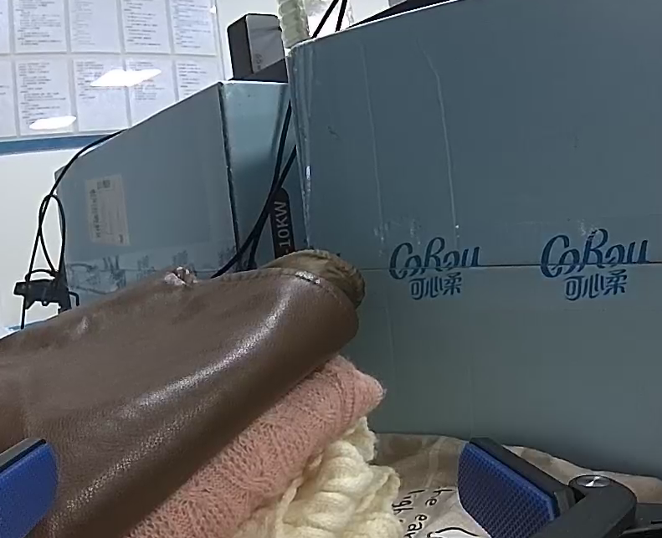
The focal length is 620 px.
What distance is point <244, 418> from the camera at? around 0.219 m
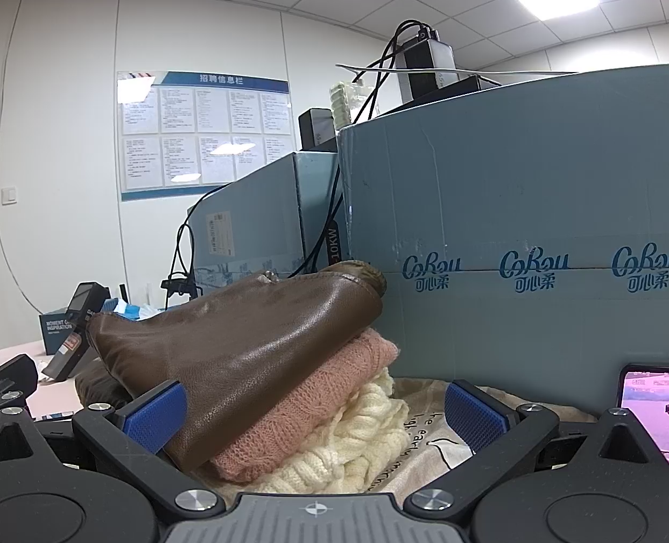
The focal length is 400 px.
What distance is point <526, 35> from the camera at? around 2.906 m
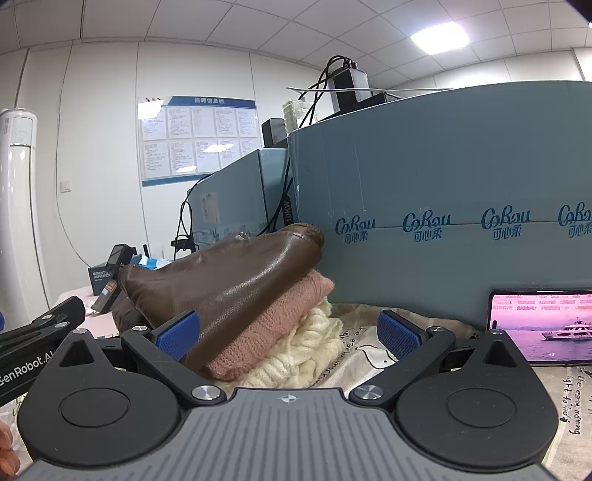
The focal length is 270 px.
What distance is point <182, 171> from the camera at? around 2.044 m
